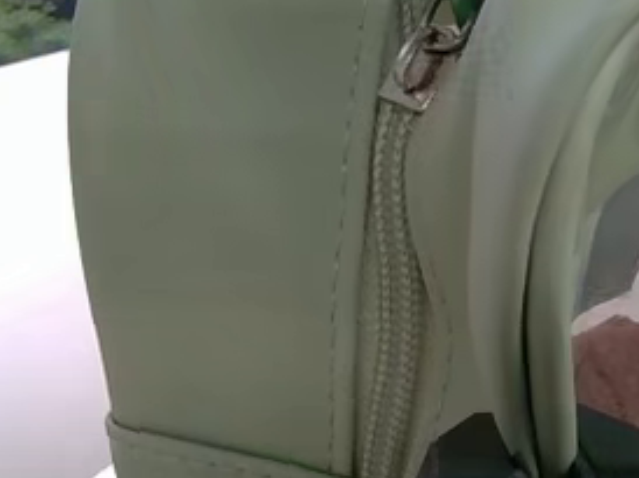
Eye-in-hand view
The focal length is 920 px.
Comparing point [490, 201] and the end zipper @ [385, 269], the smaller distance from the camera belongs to point [490, 201].
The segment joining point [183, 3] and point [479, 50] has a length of 46mm.
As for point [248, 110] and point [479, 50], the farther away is point [248, 110].
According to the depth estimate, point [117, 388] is 149mm from the camera.
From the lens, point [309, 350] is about 126mm away.
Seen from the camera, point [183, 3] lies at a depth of 127mm.
